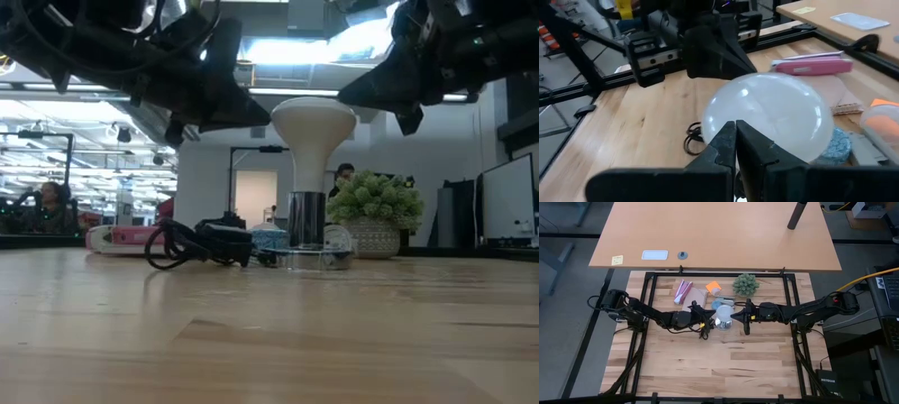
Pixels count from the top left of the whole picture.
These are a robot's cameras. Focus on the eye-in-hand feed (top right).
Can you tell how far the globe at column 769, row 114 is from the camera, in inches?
about 5.5in
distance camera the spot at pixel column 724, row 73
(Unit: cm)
about 19.1cm
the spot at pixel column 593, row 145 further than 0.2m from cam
yep
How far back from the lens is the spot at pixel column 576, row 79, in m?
about 2.603m
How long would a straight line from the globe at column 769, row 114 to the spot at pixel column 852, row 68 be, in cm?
about 39.3cm
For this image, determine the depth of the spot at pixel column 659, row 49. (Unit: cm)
about 19.4cm
